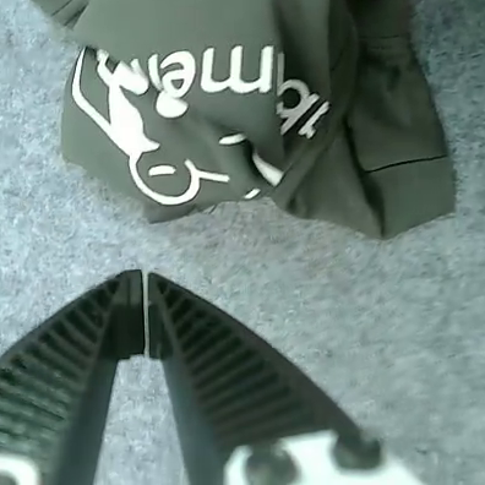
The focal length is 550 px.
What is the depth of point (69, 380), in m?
0.093
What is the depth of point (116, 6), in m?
0.193
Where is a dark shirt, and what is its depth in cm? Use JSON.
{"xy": [248, 105], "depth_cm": 15.8}
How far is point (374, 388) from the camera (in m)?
0.254
